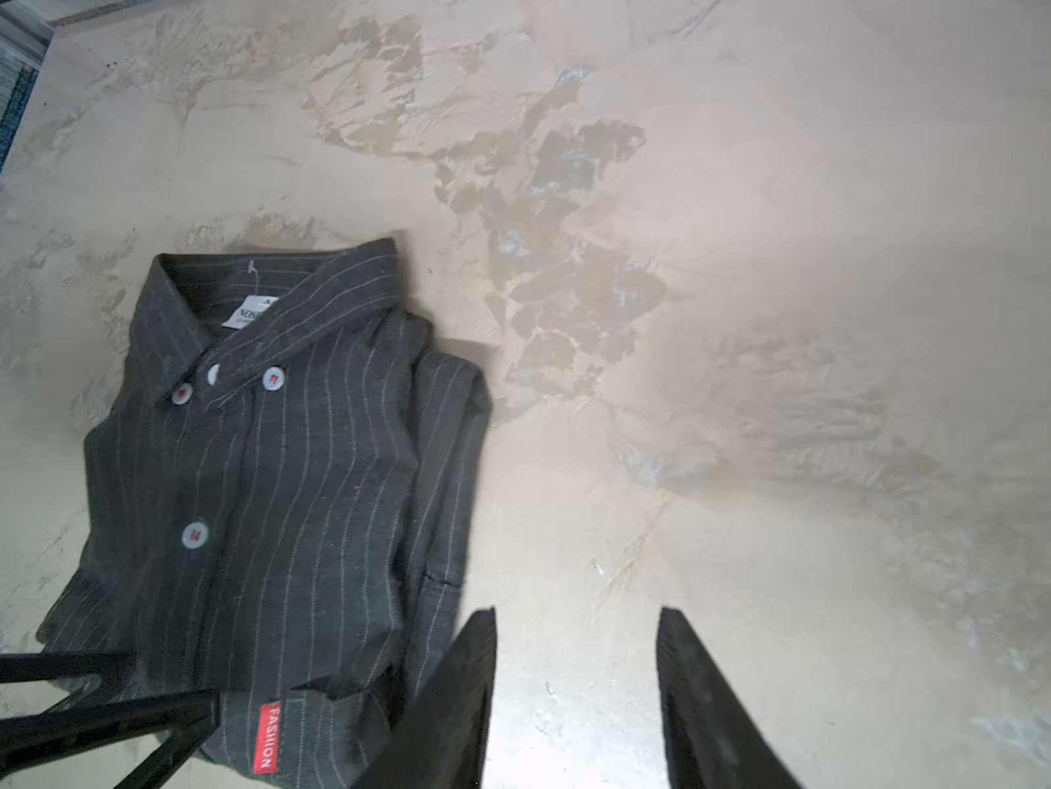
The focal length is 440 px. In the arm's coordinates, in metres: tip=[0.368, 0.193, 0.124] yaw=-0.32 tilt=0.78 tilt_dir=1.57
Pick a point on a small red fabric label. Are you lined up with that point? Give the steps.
Small red fabric label: pixel (266, 738)
Going straight down, the gripper lands at: (644, 577)
Offset right in the picture: about -0.157 m
Offset up in the picture: about -0.059 m
Picture right, in the arm's axes = (cos(yaw), sin(yaw)) = (cos(-0.32), sin(-0.32)) = (0.949, -0.315)
Picture up, in the arm's axes = (-sin(yaw), cos(yaw)) = (0.315, 0.949)
Move = offset right * picture right + offset up * picture up = -0.157 * (0.949, -0.315) + (-0.059) * (0.315, 0.949) = (-0.168, -0.007) m
Target = tip + move = (0.368, 0.193) + (-0.168, -0.007) = (0.200, 0.186) m
Distance to move = sqrt((-0.168)^2 + (-0.007)^2) = 0.168 m
Lined up (within 0.02 m)? 0.168 >= 0.02, so no
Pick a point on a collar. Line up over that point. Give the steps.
Collar: pixel (274, 293)
Going straight down, the gripper lands at: (644, 577)
Offset right in the picture: about -0.208 m
Offset up in the picture: about 0.144 m
Picture right, in the arm's axes = (cos(yaw), sin(yaw)) = (cos(-0.32), sin(-0.32)) = (0.949, -0.315)
Picture up, in the arm's axes = (-sin(yaw), cos(yaw)) = (0.315, 0.949)
Move = offset right * picture right + offset up * picture up = -0.208 * (0.949, -0.315) + 0.144 * (0.315, 0.949) = (-0.152, 0.202) m
Target = tip + move = (0.368, 0.193) + (-0.152, 0.202) = (0.216, 0.395) m
Distance to move = sqrt((-0.152)^2 + 0.202^2) = 0.253 m
Lined up to begin with (within 0.02 m)? 0.253 >= 0.02, so no
